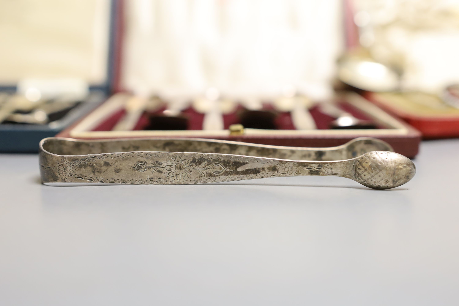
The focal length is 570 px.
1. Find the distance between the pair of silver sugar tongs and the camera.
Relative to the camera, the pair of silver sugar tongs sits at a depth of 21.0 centimetres.
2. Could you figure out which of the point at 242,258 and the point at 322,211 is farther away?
Looking at the point at 242,258 and the point at 322,211, the one further back is the point at 322,211.
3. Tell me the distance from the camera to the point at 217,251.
Seen from the camera, the point at 217,251 lies at a depth of 17.2 centimetres.
